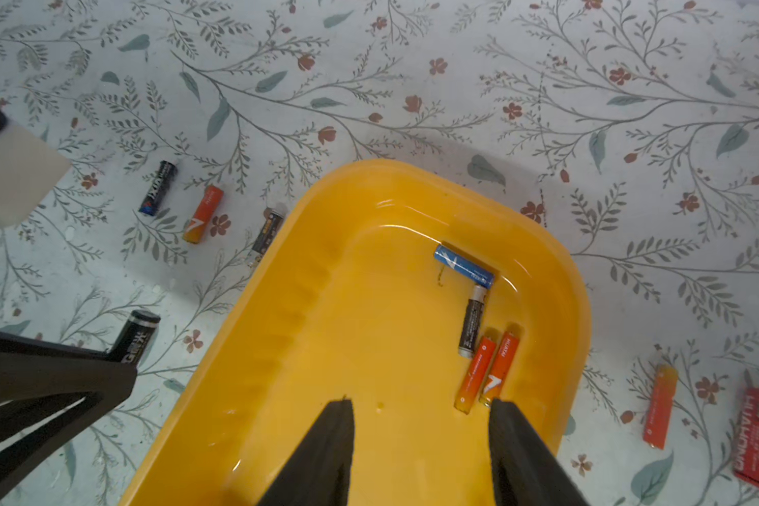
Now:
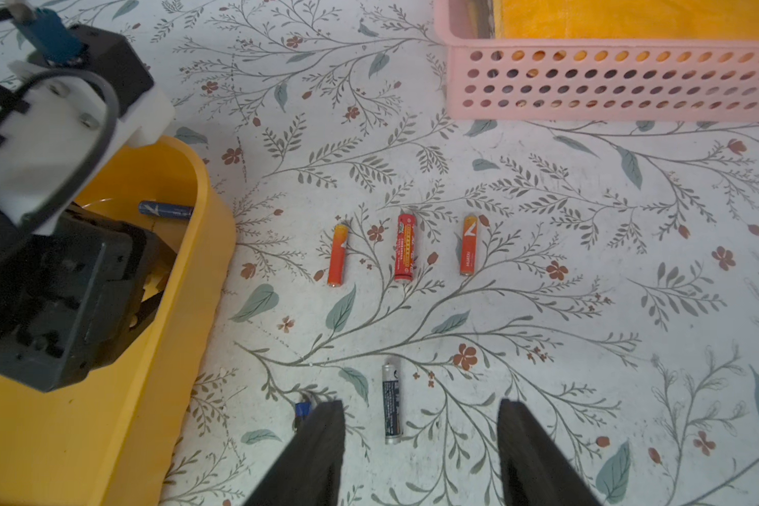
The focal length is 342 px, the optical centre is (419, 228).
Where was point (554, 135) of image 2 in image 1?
out of view
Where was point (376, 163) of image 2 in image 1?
[717, 288]
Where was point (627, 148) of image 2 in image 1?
out of view
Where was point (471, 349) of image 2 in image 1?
out of view
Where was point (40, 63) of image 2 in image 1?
moved
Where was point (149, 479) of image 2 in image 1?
out of view
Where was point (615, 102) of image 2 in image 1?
out of view
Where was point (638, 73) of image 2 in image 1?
out of view
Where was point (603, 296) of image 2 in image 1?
out of view
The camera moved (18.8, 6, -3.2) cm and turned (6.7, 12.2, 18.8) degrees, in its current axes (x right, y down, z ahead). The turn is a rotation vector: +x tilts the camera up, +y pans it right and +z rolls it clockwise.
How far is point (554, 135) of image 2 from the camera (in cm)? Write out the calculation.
In image 1: out of view, so can't triangulate
Depth by eye ~ 30.3 cm
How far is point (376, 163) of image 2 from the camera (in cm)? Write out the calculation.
In image 1: (717, 288)
Lens distortion: small
Corrected for the turn = (717, 288) rotated by (-6.7, -12.2, -18.8) degrees = (619, 242)
Parallax in x = 619 - 376 = 243 px
Pixels from centre = 619 - 419 = 200 px
Depth = (focal length * move right - pixels from centre * move ahead) / parallax = (342 * 18.8 - 200 * (-3.2)) / 243 = (6429.6 - (-640)) / 243 = 7069.6 / 243 = 29.1 cm
